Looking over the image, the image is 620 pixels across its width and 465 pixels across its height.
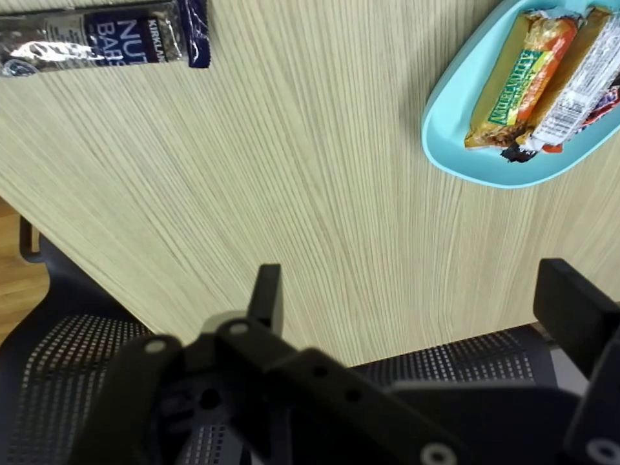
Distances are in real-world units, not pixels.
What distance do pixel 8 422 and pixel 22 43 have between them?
66.5 cm

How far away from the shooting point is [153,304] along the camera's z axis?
0.571 metres

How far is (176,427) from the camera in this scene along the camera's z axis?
105 millimetres

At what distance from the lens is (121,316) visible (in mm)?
921

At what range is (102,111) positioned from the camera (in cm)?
36.0

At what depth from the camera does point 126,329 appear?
902mm

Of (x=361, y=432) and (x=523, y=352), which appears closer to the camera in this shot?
(x=361, y=432)

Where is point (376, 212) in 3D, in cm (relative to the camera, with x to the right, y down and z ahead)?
(7.2, -2.2, 50.3)

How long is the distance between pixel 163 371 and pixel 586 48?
0.384m

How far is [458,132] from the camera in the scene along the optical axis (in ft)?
1.398

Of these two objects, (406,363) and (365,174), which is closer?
(365,174)

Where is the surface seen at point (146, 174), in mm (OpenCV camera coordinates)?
(-142, -51, 414)

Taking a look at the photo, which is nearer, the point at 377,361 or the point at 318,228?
the point at 318,228

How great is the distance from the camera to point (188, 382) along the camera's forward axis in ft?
0.344

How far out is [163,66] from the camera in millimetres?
339

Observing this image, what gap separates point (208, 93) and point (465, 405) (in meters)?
0.324

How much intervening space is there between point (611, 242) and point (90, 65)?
65.4 cm
